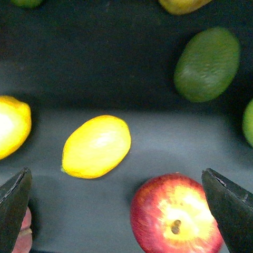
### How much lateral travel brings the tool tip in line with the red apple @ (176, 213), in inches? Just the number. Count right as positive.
2

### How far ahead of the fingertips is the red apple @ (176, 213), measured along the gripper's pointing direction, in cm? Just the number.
4

